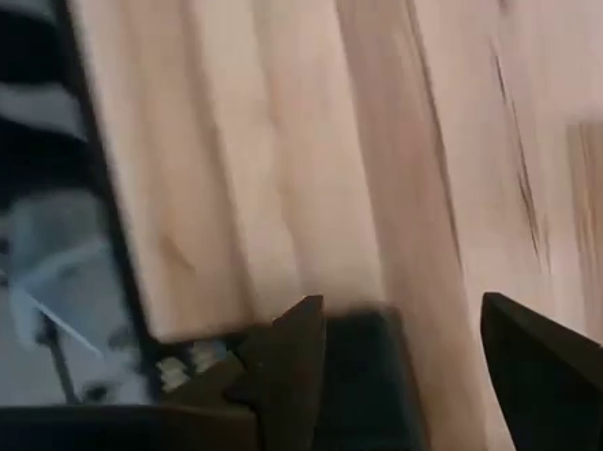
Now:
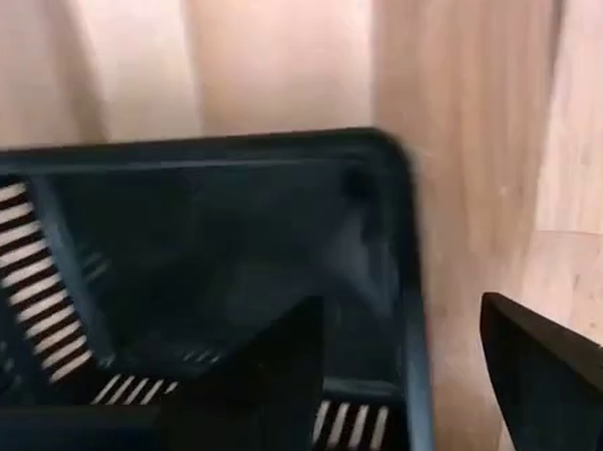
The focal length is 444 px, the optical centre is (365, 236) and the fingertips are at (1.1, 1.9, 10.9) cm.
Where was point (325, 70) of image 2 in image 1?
[355, 266]
